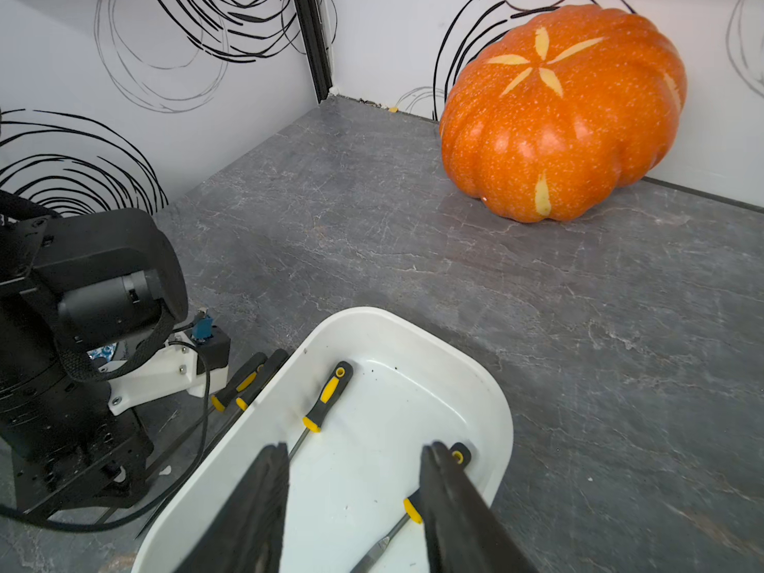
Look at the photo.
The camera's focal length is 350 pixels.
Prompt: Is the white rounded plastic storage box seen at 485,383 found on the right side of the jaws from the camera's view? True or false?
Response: True

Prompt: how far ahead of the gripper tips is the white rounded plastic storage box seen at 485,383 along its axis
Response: Around 11.9 centimeters

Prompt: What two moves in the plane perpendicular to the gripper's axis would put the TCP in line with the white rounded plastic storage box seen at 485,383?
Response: Right 9.1 centimeters, then down 9.1 centimeters

